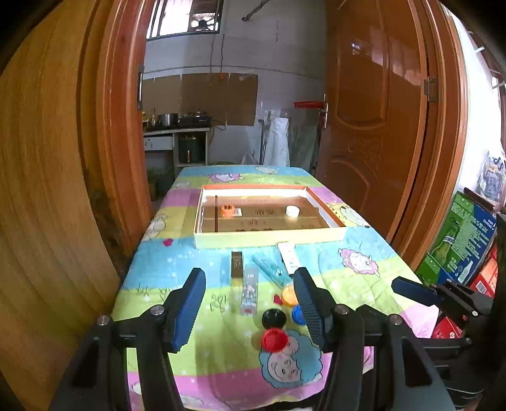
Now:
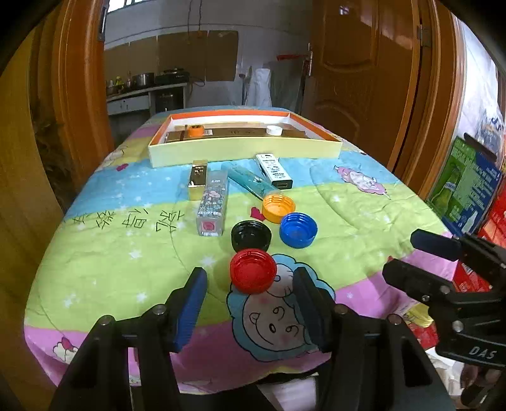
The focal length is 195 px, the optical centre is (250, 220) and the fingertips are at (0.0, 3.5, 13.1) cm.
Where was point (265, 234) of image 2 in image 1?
[282, 317]
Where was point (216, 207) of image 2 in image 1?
[253, 299]
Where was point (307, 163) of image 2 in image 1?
[317, 249]
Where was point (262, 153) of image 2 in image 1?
[282, 242]
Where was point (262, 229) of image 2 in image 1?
[281, 314]
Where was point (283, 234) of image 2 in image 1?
[294, 317]
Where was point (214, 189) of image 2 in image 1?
[250, 283]
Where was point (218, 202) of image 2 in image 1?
[253, 295]
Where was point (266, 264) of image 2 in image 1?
[282, 336]
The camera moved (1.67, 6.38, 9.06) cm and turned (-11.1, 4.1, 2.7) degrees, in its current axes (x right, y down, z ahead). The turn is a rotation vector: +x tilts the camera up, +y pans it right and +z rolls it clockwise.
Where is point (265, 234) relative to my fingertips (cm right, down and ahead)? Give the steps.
Match in image 1: (282, 317)
Lens distortion: too large to triangulate
Depth by eye ~ 14.7 cm
Right of the camera = (x - centre x) * depth / focal length = (265 - 250) * 14.7 / 195 = 1.1 cm
Down from the camera = (y - centre y) * depth / focal length = (234 - 220) * 14.7 / 195 = 1.1 cm
Offset = (right, down, depth) - fingertips = (1.1, 1.1, 14.7) - (0.0, 3.5, 13.1) = (1.1, -2.4, 1.6) cm
Between the fingers? no
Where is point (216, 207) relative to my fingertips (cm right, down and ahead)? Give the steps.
Match in image 1: (253, 299)
Lens distortion: too large to triangulate
Depth by eye ~ 15.4 cm
Right of the camera = (x - centre x) * depth / focal length = (216 - 250) * 15.4 / 195 = -2.7 cm
Down from the camera = (y - centre y) * depth / focal length = (207 - 220) * 15.4 / 195 = -1.0 cm
Offset = (right, down, depth) - fingertips = (-2.7, -1.0, 15.4) - (0.0, 3.5, 13.1) = (-2.7, -4.5, 2.3) cm
Between the fingers? no
